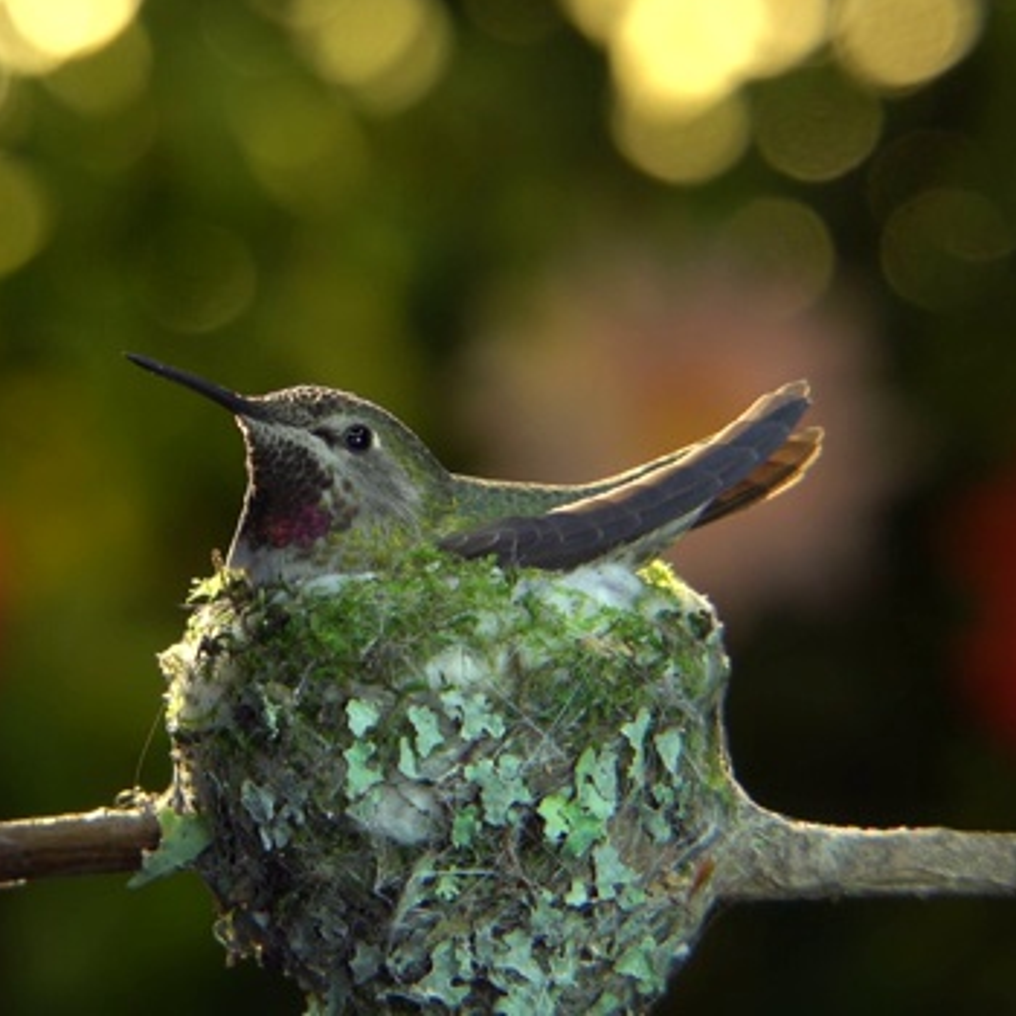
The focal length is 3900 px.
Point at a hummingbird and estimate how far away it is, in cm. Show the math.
Position in the image: (407, 494)
Endpoints: (251, 489), (814, 460)
Apparent size = √((814 − 251)² + (489 − 460)²) = 564 px
True size ≈ 6.9 cm
Depth = focal length × true size / apparent size = 3900 × 6.9 / 564 = 47.7 cm
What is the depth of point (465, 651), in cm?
44.9
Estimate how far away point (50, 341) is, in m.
0.72
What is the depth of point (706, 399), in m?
0.70
